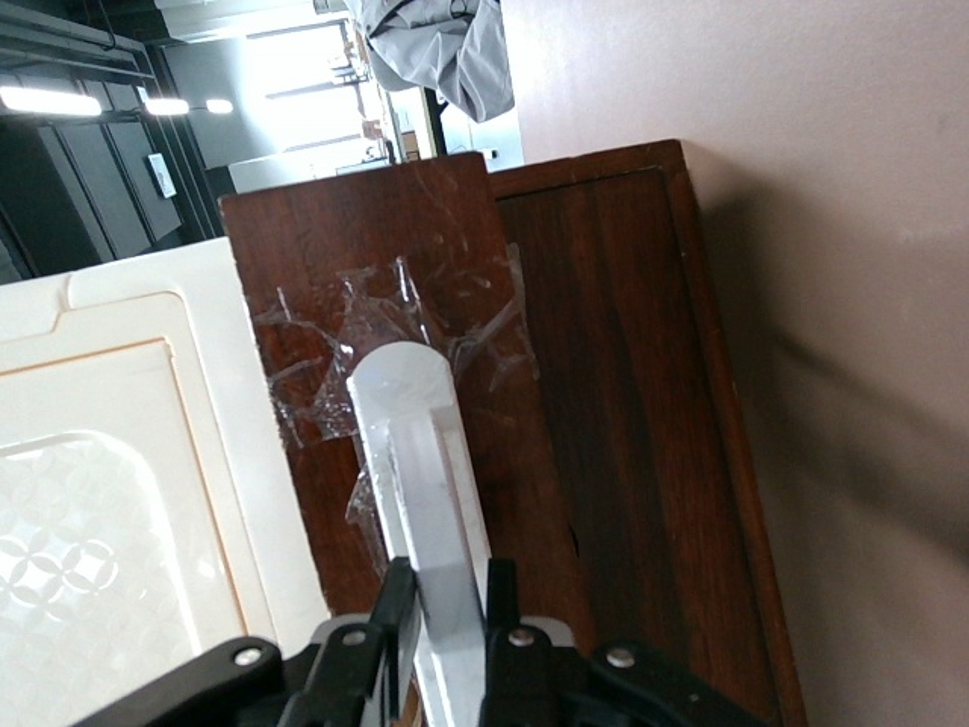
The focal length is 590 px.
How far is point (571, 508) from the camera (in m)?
0.29
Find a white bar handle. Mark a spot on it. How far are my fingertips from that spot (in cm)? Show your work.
Where the fingertips would meet: at (445, 560), depth ≈ 16.3 cm
White bar handle: at (424, 500), depth ≈ 15.0 cm
Ahead = object depth - fingertip depth = 15.0 - 16.3 = -1.3 cm
Right of the fingertips ≈ -0.4 cm
Down from the fingertips ≈ -2.0 cm
Total distance = √(ahead² + right² + down²) = √((-1.3)² + (-0.4)² + (-2.0)²) = 2.4 cm
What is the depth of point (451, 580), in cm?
14.7
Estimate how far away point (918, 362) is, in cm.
18.6
